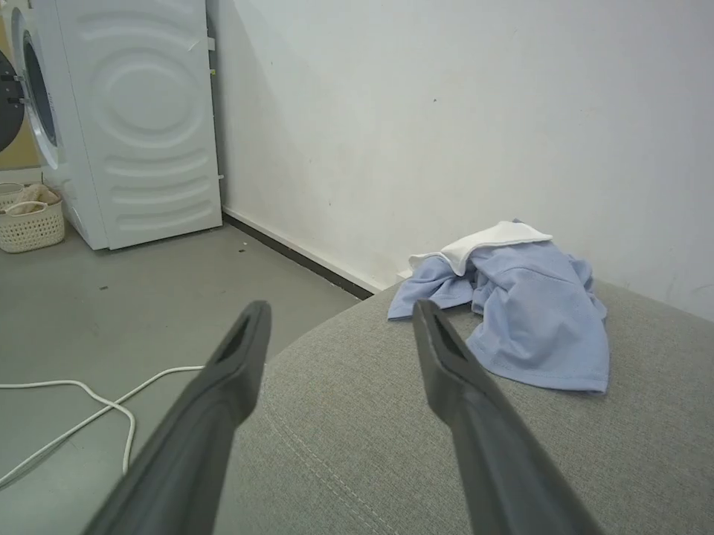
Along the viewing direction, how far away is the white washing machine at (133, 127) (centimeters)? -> 118.7 cm
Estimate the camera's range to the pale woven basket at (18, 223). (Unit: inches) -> 48.8 in
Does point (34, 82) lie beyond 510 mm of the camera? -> yes
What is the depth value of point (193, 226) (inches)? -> 58.9 in
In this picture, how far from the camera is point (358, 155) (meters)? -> 0.995 m
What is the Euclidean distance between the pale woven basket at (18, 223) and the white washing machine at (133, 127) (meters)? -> 0.548 m
